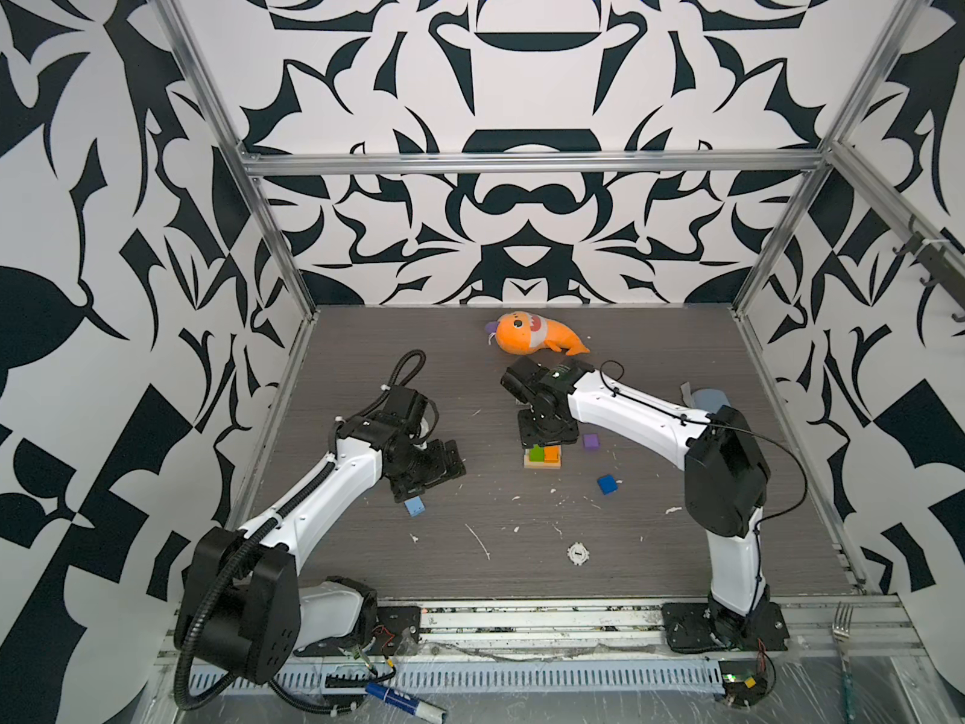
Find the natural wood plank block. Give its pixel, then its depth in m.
(529, 464), 0.935 m
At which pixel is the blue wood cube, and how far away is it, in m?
(608, 484), 0.920 m
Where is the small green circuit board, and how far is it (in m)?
(743, 685), 0.711 m
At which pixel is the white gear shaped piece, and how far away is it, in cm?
(578, 554), 83.1 cm
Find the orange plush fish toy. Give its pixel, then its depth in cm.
(522, 338), 106.5 cm
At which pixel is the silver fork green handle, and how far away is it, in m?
(841, 628), 0.749 m
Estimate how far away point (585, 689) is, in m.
0.705
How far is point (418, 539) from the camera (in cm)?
85.2
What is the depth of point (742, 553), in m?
0.563
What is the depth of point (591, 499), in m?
0.901
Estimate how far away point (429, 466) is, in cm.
75.4
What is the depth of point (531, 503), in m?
0.896
